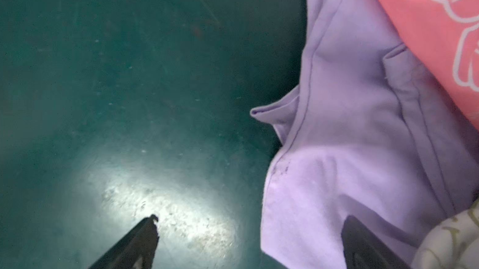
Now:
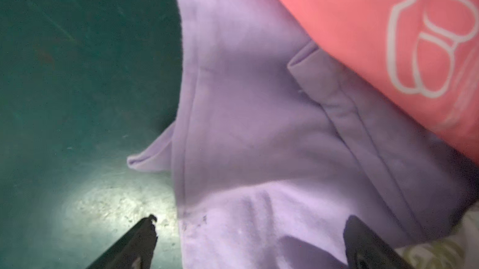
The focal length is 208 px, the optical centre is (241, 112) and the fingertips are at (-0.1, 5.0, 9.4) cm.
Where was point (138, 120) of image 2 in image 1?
[250, 87]
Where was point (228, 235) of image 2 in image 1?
[303, 184]
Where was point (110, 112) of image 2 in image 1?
[231, 78]
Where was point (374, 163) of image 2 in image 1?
[423, 139]
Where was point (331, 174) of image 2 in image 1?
[389, 147]
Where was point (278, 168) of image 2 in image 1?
[353, 135]
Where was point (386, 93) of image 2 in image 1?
[446, 86]
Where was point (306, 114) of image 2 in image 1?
[384, 96]
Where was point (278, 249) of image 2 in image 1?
[338, 202]
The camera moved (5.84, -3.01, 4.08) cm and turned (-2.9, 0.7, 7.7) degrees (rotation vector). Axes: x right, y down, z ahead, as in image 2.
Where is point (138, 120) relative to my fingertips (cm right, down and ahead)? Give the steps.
Same point in image 1: (250, 87)
Lens distortion: small
With the camera's turn undone = (250, 87) rotated by (2.9, -0.7, -7.7) degrees = (243, 75)
Disparity in x = 243 - 138 = 105 px
Pixels from centre = 243 - 241 = 2 px
Depth = (focal length * move right - pixels from centre * move ahead) / disparity = (208 * 5.84 - 2 * 4.08) / 105 = (1214.72 - 8.16) / 105 = 1206.56 / 105 = 11.5 cm
Right of the camera = (x - centre x) * depth / focal length = (138 - 241) * 11.5 / 208 = -5.7 cm
Down from the camera = (y - centre y) * depth / focal length = (120 - 112) * 11.5 / 208 = 0.4 cm
From the fingertips = (right, down, depth) - fingertips = (-5.7, 0.4, 11.5) - (-0.1, 5.0, 9.4) = (-5.6, -4.6, 2.1) cm
Between the fingers? no
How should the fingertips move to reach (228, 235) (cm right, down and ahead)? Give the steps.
Same point in image 1: (303, 184)
Lens distortion: small
With the camera's turn undone = (303, 184) rotated by (2.9, -0.7, -7.7) degrees = (308, 164)
Disparity in x = 308 - 228 = 80 px
Pixels from centre = 308 - 241 = 67 px
Depth = (focal length * move right - pixels from centre * move ahead) / disparity = (208 * 5.84 - 67 * 4.08) / 80 = (1214.72 - 273.36) / 80 = 941.36 / 80 = 11.8 cm
Right of the camera ≈ -0.7 cm
Down from the camera ≈ 6.6 cm
From the fingertips = (right, down, depth) - fingertips = (-0.7, 6.6, 11.8) - (-0.1, 5.0, 9.4) = (-0.6, 1.6, 2.4) cm
Between the fingers? no
